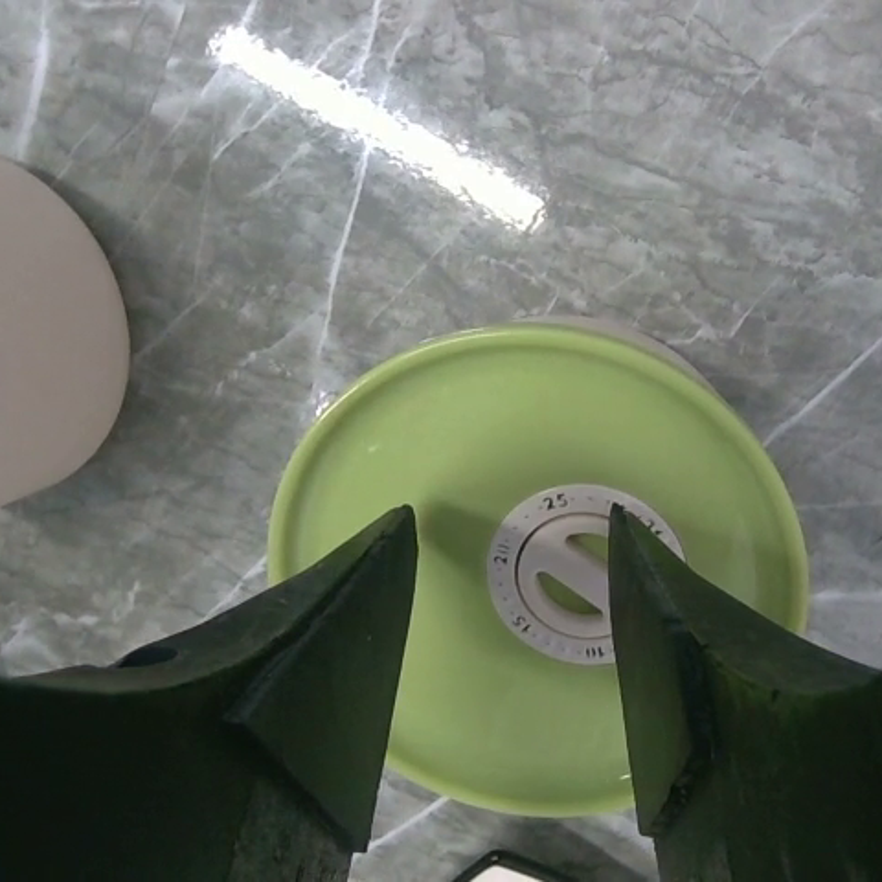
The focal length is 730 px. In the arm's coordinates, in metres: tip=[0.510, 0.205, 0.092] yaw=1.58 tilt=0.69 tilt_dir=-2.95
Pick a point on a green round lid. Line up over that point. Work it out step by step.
Green round lid: pixel (476, 421)
Going straight down, the gripper lands at: (512, 518)
Error right in the picture ≈ -0.007 m
Error up in the picture ≈ 0.021 m
Picture right, in the arm's axes = (cos(yaw), sin(yaw)) = (cos(1.58), sin(1.58)) = (-0.009, 1.000)
Picture up, in the arm's axes = (-sin(yaw), cos(yaw)) = (-1.000, -0.009)
Move = error right * picture right + error up * picture up = -0.007 * (-0.009, 1.000) + 0.021 * (-1.000, -0.009) = (-0.021, -0.007) m
Goal = tip + move = (0.510, 0.205) + (-0.021, -0.007) = (0.489, 0.198) m
Length of the move = sqrt((-0.021)^2 + (-0.007)^2) = 0.022 m
Lined up before the move (within 0.02 m)? 0.022 >= 0.02, so no
